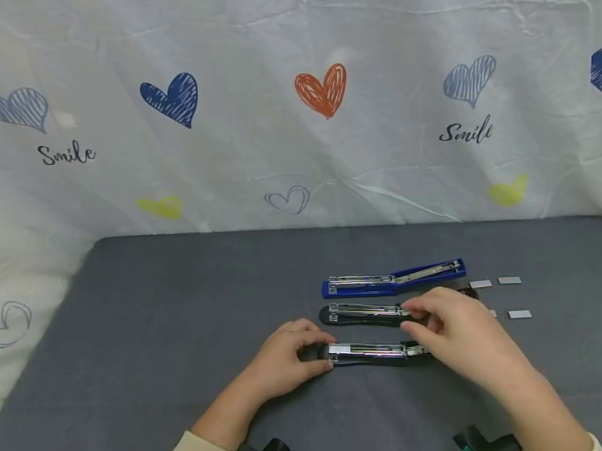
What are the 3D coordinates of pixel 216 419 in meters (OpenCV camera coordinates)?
(-0.096, 0.245, 0.458)

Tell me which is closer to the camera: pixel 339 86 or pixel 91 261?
pixel 339 86

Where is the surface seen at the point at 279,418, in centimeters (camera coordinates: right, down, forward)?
(-2.7, 27.1, 50.6)

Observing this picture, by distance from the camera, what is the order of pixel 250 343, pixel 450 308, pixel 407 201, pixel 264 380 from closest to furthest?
pixel 450 308 < pixel 264 380 < pixel 250 343 < pixel 407 201

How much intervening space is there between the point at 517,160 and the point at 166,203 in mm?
597

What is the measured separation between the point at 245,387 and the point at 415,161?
17.24 inches

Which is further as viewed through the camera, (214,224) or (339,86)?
(214,224)

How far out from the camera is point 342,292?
627 millimetres

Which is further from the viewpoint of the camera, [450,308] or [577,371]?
[577,371]

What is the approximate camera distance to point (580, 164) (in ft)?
1.952

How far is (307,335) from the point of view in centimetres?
54.2

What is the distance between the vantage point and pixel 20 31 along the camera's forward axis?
0.446 m

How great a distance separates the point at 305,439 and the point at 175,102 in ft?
1.633

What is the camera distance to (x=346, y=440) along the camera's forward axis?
0.482 m

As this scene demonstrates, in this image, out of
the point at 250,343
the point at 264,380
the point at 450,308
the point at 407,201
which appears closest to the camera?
the point at 450,308

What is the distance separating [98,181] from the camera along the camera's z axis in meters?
0.651

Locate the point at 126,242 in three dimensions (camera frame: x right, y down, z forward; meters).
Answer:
(-0.344, 0.036, 0.789)

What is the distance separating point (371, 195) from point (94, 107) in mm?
439

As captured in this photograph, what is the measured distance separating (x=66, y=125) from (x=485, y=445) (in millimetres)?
668

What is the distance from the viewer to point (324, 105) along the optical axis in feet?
1.728

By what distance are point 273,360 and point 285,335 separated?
39 millimetres

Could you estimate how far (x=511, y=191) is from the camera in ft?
2.143

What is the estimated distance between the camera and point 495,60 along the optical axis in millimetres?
492
